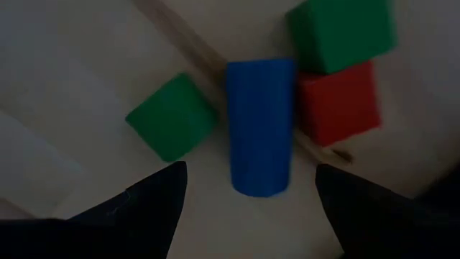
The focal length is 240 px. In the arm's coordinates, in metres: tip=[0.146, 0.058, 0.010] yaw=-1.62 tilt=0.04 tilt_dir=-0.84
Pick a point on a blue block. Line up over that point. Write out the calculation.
Blue block: at (259, 83)
Spot straight below the gripper: (254, 169)
Offset right in the image ≈ 0.001 m
Offset up in the image ≈ 0.040 m
Image right, in the arm's axes = (cos(yaw), sin(yaw)) = (cos(-1.62), sin(-1.62)) = (-0.049, -0.999)
Image up, in the arm's axes = (-sin(yaw), cos(yaw)) = (0.999, -0.049)
Move = offset right × image right + offset up × image up = 0.001 × (-0.049, -0.999) + 0.040 × (0.999, -0.049) = (0.040, -0.003) m
Goal = tip + move = (0.146, 0.058) + (0.040, -0.003) = (0.186, 0.055) m
Distance to move = √(0.040² + (-0.003)²) = 0.040 m
Lined up before the move (within 0.02 m)? 0.040 ≥ 0.02, so no
